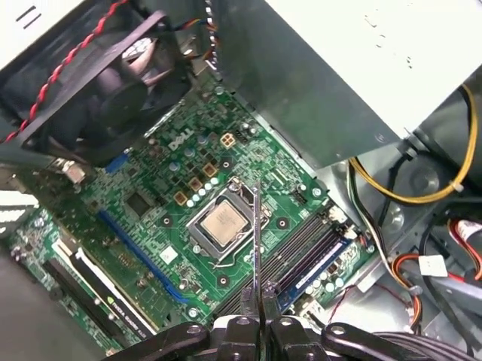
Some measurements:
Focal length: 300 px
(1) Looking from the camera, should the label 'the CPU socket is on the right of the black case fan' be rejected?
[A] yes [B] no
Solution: B
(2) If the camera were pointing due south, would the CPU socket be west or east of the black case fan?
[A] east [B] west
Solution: B
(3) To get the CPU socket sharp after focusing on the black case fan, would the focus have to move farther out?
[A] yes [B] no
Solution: A
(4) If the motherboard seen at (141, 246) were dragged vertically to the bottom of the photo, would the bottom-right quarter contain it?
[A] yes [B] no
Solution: B
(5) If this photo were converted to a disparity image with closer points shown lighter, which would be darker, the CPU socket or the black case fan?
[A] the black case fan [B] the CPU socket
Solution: B
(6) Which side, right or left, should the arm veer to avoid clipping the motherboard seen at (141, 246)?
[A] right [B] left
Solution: A
